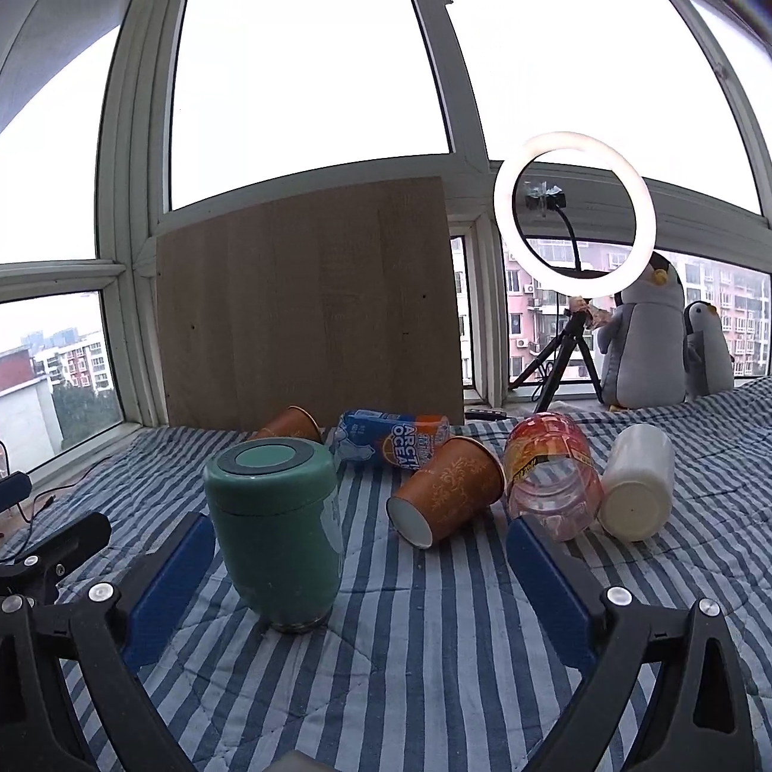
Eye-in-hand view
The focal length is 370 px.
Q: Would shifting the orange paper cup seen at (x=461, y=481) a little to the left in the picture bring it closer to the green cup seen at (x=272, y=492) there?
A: yes
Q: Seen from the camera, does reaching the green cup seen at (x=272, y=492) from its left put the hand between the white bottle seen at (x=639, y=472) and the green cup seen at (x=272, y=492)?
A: no
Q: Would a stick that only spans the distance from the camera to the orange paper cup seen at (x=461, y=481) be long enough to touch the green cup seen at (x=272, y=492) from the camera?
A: yes
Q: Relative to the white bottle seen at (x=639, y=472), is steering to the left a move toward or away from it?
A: away from
